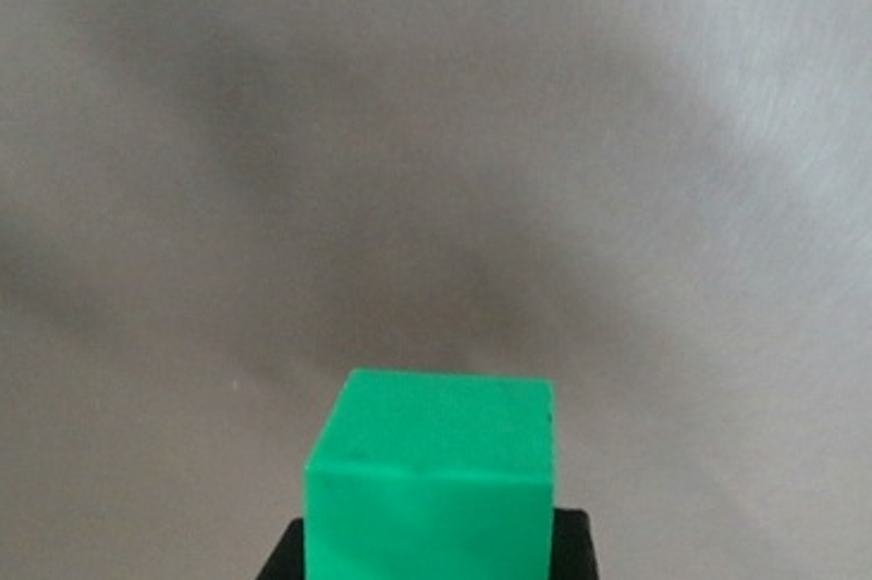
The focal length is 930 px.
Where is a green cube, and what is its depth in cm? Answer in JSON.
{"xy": [428, 478], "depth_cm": 12.3}
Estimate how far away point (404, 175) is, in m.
0.202
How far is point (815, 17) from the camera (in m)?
0.187
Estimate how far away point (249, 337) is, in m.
0.214
